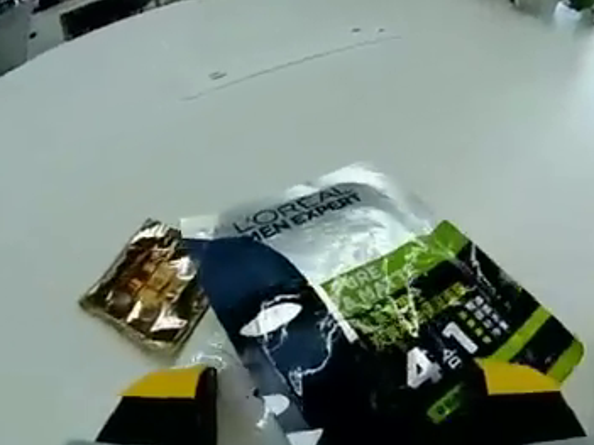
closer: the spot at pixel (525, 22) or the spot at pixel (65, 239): spot at pixel (65, 239)
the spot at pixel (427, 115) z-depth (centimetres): 25.2
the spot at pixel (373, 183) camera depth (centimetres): 18.5
